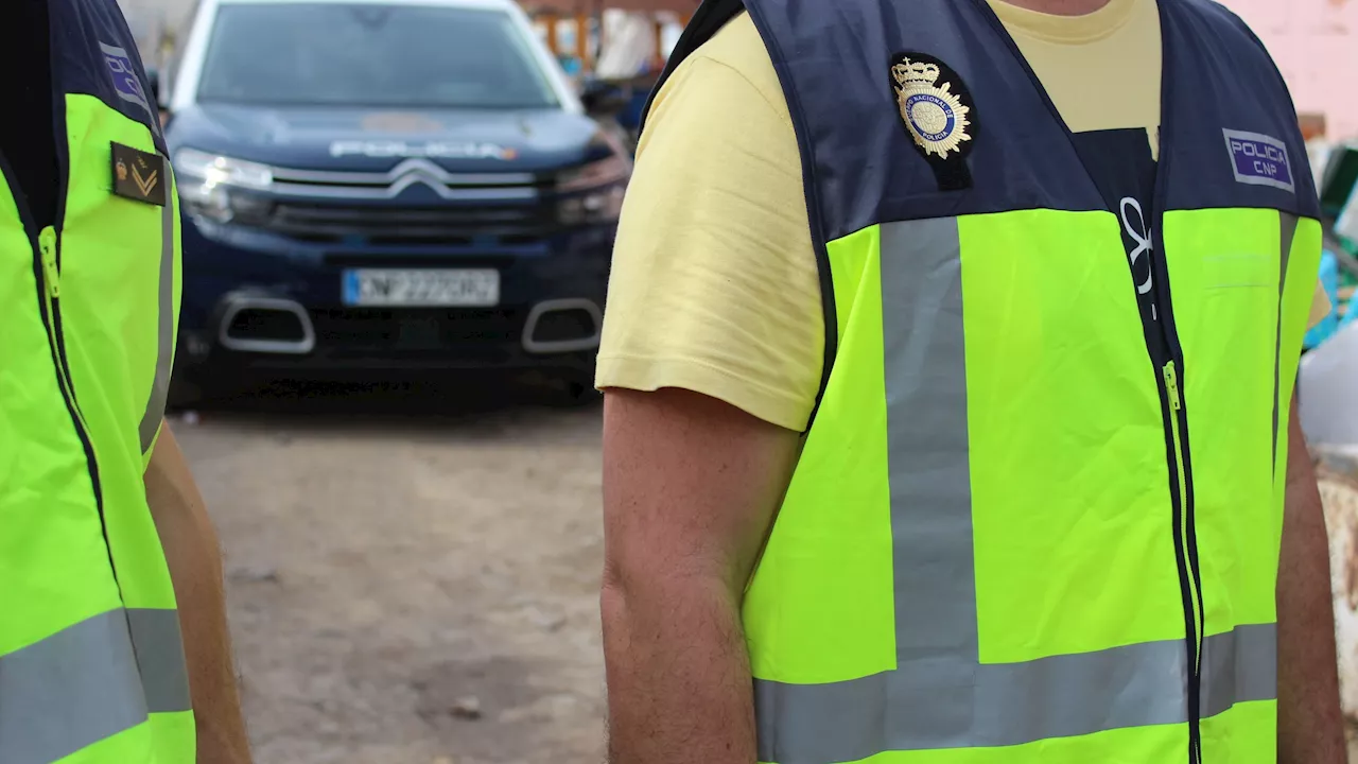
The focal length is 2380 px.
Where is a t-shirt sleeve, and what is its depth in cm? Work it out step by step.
Location: (717, 250)
Edges: (721, 34), (726, 401)
Apparent size = sqrt((726 - 721)**2 + (401 - 34)**2) = 367 px
Actual size ~ 31.6 cm
Distance from the camera = focal length * actual size / apparent size = 2380 * 31.6 / 367 = 204.9 cm
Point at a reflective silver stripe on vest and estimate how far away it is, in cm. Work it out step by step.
Location: (1008, 697)
Edges: (760, 730), (1273, 669)
Apparent size = sqrt((1273 - 760)**2 + (730 - 669)**2) = 517 px
Actual size ~ 46.6 cm
Distance from the camera = focal length * actual size / apparent size = 2380 * 46.6 / 517 = 214.5 cm
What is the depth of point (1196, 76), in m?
2.330
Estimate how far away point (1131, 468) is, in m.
2.162
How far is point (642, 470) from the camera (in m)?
2.083
